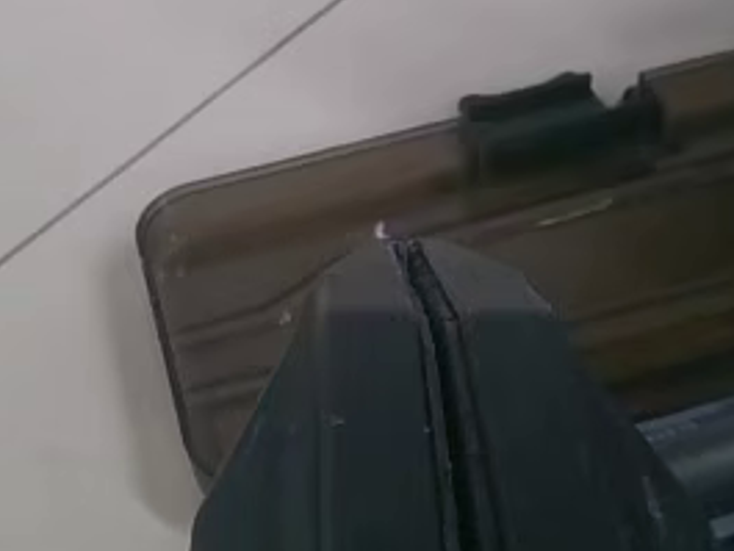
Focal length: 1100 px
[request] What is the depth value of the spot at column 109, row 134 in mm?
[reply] approximately 273mm
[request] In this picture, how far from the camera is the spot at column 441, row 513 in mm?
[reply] approximately 63mm
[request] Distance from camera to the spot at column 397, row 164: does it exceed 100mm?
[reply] yes
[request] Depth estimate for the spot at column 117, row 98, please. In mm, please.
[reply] approximately 281mm
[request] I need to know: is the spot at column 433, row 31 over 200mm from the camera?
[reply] yes
